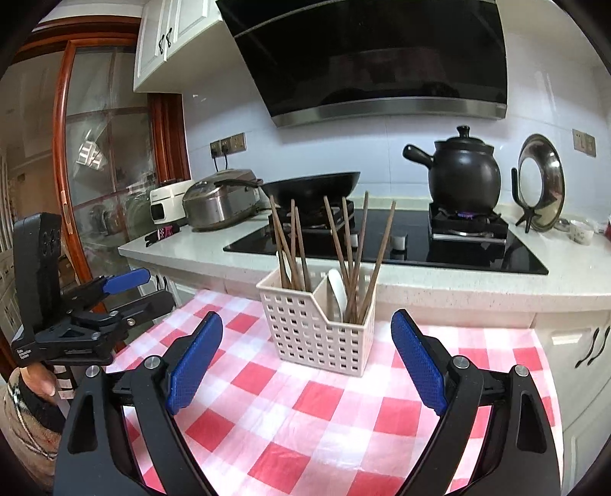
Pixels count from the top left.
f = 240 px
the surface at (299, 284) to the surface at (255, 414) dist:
8 inches
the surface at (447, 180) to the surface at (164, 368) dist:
24 inches
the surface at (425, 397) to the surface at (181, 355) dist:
4 inches
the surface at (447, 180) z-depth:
19 inches
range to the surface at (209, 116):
43 inches
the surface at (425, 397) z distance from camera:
3 inches
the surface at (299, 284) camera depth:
14 inches
